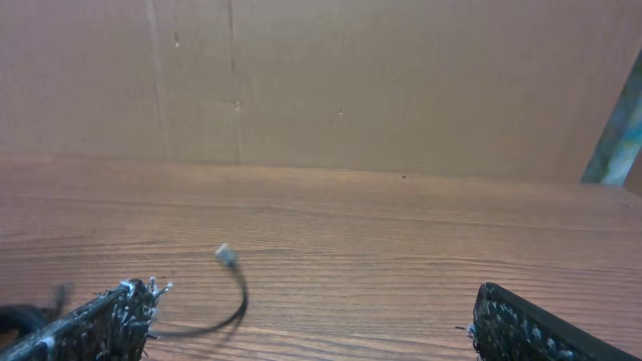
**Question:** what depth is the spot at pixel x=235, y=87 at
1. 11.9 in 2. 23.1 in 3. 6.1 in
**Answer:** 2

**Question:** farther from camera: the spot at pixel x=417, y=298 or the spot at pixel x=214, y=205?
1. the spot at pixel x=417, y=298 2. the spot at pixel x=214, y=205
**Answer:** 2

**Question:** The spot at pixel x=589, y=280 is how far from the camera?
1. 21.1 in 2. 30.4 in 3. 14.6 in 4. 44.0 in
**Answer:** 3

